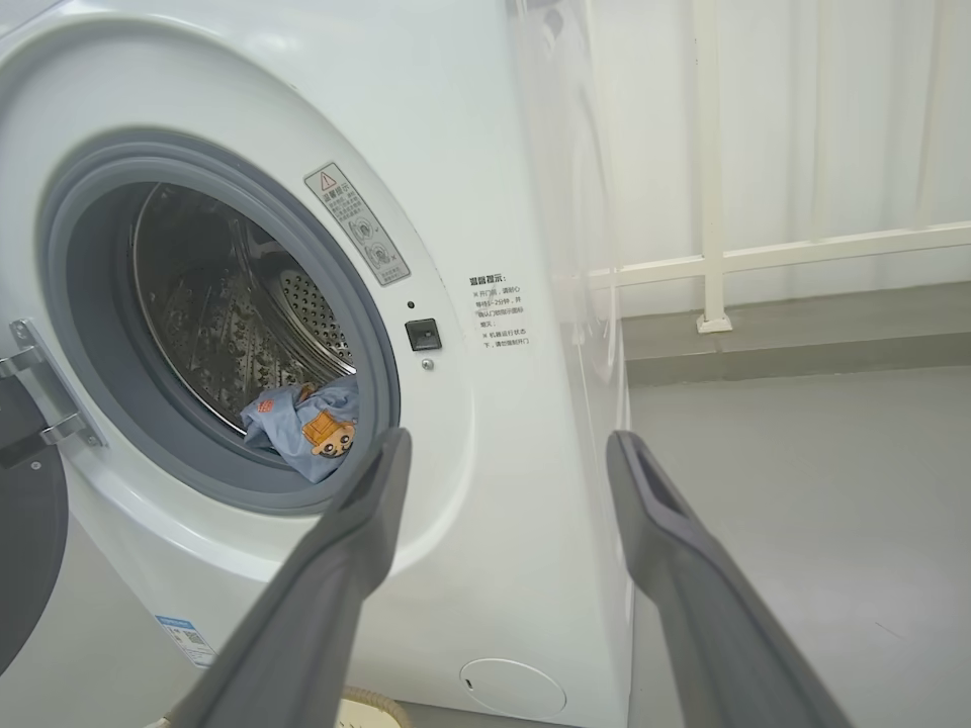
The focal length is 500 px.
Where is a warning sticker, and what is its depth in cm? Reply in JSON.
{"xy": [330, 185], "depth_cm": 30.6}
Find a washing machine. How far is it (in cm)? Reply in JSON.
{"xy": [204, 155], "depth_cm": 31.6}
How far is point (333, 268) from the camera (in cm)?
33.3
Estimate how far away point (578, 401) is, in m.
0.33
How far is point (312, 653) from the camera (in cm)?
6.1
